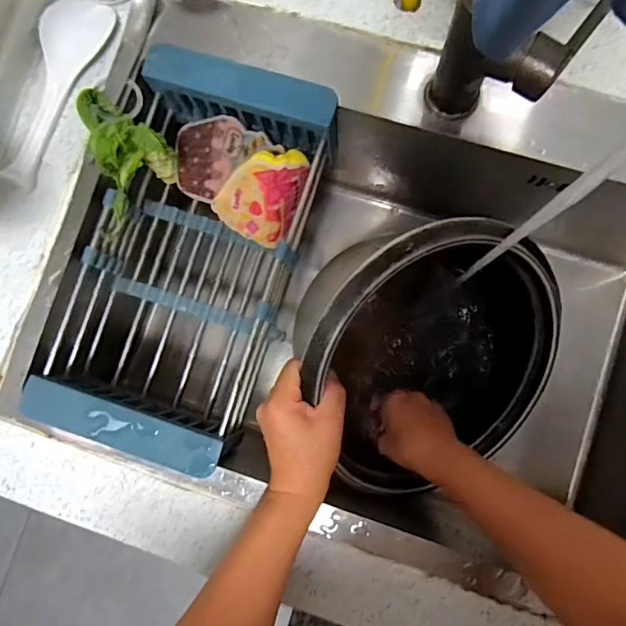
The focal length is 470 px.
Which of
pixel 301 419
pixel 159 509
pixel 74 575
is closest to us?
pixel 301 419

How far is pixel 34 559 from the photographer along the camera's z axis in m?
1.233

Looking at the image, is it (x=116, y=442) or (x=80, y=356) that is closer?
(x=116, y=442)

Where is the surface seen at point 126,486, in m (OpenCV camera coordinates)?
(-0.165, 0.155, 0.418)

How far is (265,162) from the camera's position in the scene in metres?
0.449

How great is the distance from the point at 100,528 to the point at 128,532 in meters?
0.027

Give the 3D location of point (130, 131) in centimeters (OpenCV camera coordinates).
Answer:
(-16.5, -16.4, 42.9)

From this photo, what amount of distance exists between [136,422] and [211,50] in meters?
0.362

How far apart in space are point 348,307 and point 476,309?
0.223m

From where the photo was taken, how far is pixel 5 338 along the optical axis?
447 mm

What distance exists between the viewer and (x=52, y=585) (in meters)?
1.213

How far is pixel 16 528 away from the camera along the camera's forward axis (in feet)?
4.109

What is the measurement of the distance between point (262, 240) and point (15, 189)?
23.9 cm

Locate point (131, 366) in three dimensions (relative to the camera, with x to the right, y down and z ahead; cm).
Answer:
(-24.1, 7.2, 62.5)

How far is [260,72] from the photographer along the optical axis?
457 millimetres

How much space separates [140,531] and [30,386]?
0.168 m

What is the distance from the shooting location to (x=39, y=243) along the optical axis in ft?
1.480

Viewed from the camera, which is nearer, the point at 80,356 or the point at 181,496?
the point at 181,496

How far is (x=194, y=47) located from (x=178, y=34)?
2.1 cm

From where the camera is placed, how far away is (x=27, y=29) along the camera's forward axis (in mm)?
462

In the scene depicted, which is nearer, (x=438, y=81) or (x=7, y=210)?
(x=438, y=81)

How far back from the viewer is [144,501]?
41.6cm

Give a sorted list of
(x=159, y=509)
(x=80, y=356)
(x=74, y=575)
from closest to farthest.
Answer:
(x=159, y=509) → (x=80, y=356) → (x=74, y=575)
